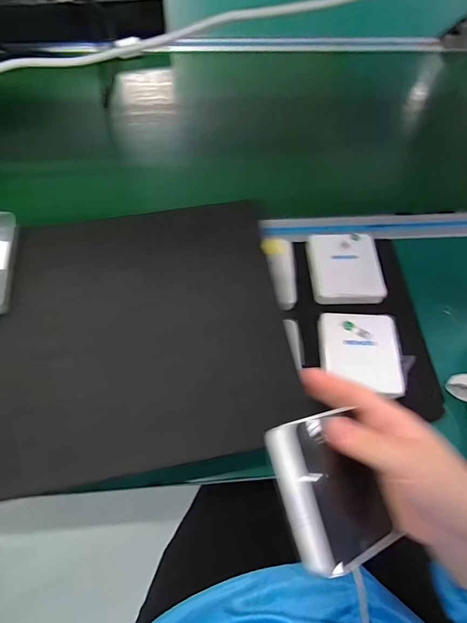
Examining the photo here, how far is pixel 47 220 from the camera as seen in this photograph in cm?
67.7

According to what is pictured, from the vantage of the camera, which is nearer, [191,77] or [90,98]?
[90,98]

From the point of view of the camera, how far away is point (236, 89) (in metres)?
1.601

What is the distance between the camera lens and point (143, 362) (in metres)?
0.441

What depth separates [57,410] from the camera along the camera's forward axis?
38.8cm

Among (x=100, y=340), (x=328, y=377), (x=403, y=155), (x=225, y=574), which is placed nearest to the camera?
(x=328, y=377)

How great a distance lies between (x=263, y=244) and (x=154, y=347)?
0.182 m

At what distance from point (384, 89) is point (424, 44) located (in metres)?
0.410

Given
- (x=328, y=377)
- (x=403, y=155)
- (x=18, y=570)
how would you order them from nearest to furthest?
(x=328, y=377) < (x=18, y=570) < (x=403, y=155)

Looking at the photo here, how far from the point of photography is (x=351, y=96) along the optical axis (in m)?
1.286

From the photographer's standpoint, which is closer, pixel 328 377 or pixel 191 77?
pixel 328 377

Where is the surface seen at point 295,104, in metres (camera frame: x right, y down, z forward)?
(0.239, -0.800, 1.487)

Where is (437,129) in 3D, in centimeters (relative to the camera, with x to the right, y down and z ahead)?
(51.6, -45.7, 96.1)

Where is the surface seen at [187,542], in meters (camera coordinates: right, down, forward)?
(-0.080, 0.396, 0.611)

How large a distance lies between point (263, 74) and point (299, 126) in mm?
238

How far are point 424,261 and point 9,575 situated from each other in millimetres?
1163

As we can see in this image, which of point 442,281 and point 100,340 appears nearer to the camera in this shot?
point 100,340

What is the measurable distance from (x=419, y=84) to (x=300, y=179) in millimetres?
657

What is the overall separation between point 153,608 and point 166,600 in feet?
0.091

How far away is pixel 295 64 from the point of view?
1392 mm

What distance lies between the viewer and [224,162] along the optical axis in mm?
1877

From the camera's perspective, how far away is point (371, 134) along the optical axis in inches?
50.09

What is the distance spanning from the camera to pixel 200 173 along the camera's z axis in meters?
1.987
